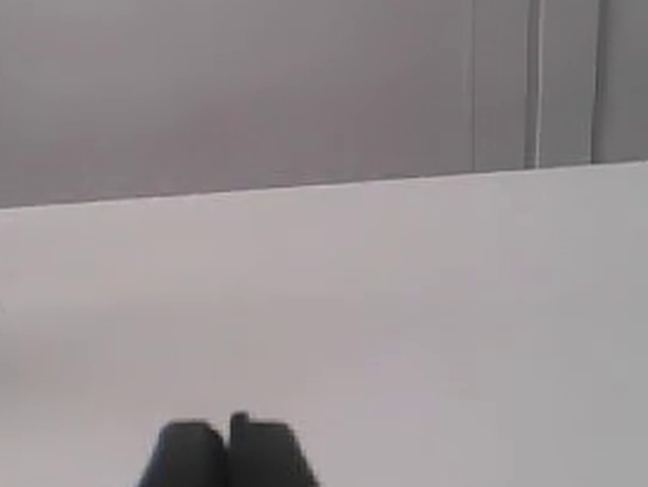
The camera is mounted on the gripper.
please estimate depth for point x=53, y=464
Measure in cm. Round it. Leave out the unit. 49
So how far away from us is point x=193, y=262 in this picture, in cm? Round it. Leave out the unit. 67
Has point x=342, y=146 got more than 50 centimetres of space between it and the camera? Yes
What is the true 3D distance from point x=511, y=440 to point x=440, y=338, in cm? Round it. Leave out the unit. 9
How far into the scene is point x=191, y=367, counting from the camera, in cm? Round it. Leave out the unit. 56
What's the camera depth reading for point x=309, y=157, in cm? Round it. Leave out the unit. 101
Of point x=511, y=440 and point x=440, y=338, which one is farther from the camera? point x=440, y=338
